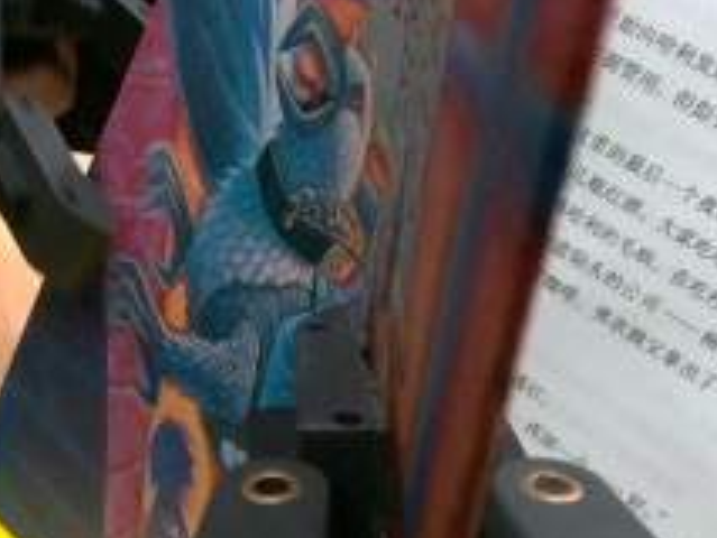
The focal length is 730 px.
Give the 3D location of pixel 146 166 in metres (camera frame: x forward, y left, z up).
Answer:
(0.163, 0.048, 0.023)

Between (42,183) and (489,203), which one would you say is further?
(42,183)

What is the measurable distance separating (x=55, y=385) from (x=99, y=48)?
0.099 meters

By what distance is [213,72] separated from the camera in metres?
0.151

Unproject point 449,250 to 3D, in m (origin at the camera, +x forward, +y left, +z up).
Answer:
(0.064, -0.008, 0.001)

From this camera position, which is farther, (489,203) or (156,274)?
(156,274)

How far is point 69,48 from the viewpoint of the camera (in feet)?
0.694

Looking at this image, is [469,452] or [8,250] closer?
[469,452]

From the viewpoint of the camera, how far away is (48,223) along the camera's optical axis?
16.1 centimetres

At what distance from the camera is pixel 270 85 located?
0.469 feet

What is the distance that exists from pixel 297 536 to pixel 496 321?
26 mm

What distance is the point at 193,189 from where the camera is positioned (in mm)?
155

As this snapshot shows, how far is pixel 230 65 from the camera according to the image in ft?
0.487

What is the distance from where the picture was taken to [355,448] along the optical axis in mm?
77

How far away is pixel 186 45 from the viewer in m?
0.155

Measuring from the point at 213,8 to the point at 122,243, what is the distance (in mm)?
56

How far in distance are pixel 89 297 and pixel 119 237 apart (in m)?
0.018
